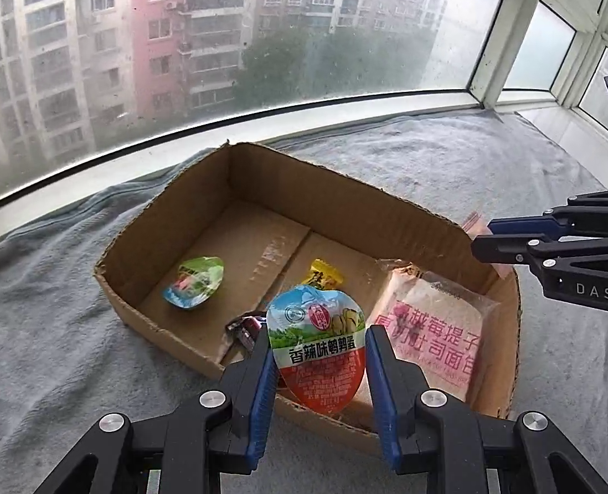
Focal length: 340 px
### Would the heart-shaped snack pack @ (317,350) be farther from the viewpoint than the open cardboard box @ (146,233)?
Nope.

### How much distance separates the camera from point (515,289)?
About 20.9 cm.

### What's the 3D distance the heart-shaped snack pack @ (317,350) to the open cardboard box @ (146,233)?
About 16.2 cm.

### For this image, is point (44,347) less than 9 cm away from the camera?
Nope.

